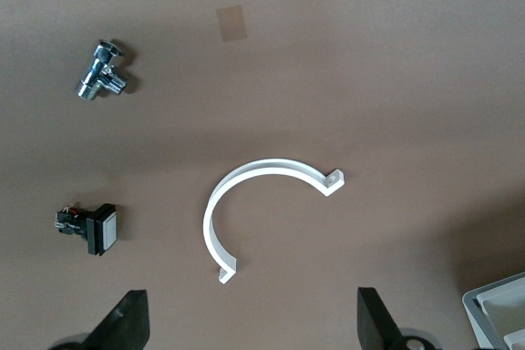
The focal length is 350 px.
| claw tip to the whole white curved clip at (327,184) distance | 23.4 centimeters |
